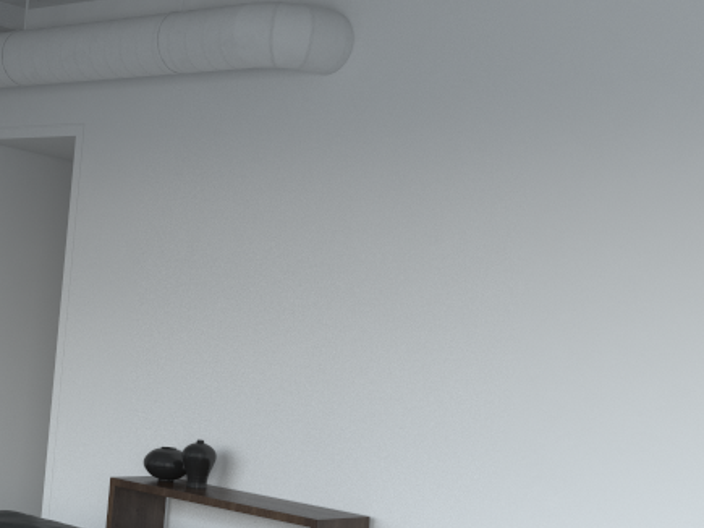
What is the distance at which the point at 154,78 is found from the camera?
25.6 ft

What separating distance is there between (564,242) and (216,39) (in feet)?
6.56

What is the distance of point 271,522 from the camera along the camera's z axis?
7.01 m

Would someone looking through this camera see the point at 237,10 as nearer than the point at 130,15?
Yes

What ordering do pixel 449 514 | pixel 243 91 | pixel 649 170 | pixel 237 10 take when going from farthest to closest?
pixel 243 91 > pixel 237 10 > pixel 449 514 > pixel 649 170

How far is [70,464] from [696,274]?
381cm

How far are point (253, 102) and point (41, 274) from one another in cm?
257

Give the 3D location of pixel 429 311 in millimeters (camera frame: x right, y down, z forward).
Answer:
(348, 217, 6549)

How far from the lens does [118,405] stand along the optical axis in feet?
25.5

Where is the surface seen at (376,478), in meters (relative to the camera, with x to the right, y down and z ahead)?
(0.11, 0.99, 6.65)

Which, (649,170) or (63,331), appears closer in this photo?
(649,170)

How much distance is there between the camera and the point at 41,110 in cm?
840

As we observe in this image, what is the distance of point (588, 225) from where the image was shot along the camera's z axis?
6096mm

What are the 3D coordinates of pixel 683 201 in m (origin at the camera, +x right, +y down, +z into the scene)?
(1.31, -0.25, 5.85)

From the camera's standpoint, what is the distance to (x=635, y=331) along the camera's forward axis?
5920mm

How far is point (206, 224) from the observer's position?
747 centimetres

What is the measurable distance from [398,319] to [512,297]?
61 centimetres

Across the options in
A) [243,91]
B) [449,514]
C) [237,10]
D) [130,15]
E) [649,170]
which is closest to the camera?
[649,170]

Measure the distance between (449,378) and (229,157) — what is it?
1784mm

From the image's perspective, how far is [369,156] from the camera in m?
6.84

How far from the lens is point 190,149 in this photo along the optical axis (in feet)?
24.9

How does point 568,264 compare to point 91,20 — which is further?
point 91,20

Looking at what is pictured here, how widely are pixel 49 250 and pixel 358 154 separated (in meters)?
3.14
